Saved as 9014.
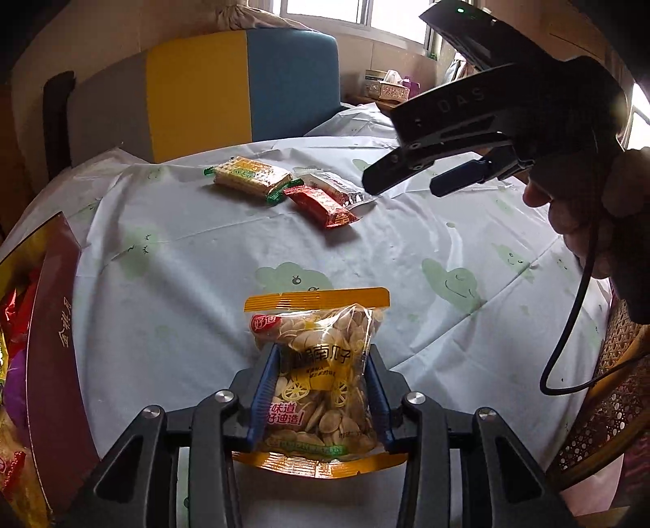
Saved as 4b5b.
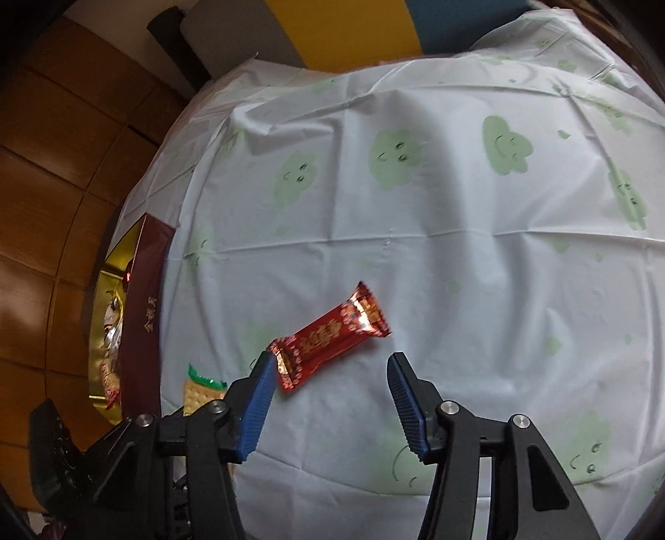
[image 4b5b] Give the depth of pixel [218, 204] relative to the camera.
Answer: Depth: 25.8 cm.
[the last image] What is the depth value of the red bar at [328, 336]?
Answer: 15.0 cm, roughly.
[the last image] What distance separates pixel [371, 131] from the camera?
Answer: It's roughly 19.6 cm from the lens.
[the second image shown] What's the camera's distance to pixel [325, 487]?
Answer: Approximately 13.4 cm.
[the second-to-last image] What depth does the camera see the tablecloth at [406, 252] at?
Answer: About 20.5 cm from the camera.
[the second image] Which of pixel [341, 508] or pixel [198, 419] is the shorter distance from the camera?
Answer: pixel [198, 419]
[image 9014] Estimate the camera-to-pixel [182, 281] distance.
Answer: Around 16.0 cm.
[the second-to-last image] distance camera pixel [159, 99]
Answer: That's 54.9 cm.
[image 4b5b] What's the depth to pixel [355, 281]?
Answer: I'd estimate 16.8 cm.
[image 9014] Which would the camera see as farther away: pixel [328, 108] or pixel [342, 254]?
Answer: The more distant is pixel [328, 108].
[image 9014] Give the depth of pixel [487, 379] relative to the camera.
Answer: About 12.6 cm.
